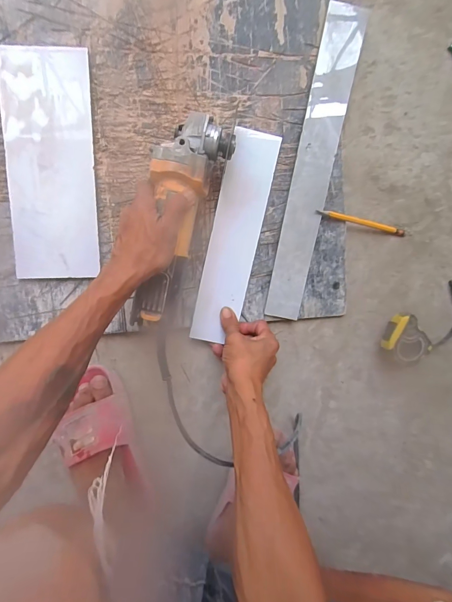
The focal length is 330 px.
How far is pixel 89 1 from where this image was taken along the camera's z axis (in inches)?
16.60

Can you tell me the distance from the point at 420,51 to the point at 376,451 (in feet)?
2.018

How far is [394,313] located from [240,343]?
9.94 inches

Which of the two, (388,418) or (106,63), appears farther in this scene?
(388,418)

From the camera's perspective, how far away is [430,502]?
1.870 feet

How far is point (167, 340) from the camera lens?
47.8 cm

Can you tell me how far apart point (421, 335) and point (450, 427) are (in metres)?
0.180

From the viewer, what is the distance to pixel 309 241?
1.517 ft

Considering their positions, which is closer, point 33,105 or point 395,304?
point 33,105

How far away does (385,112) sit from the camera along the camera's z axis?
467mm

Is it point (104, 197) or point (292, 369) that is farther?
point (292, 369)

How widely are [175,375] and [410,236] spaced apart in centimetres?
40.8

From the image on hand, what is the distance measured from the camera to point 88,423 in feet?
1.509

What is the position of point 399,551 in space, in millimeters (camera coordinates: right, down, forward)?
(311, 451, 592)

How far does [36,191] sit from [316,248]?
39.7cm

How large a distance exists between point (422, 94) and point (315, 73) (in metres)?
0.164

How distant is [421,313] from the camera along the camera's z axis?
1.628 feet

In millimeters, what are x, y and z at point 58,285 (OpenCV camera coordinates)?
(-241, -22, 466)

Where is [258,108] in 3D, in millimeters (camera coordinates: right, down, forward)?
(44, -264, 447)

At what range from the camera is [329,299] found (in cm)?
48.2

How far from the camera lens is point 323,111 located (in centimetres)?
43.7
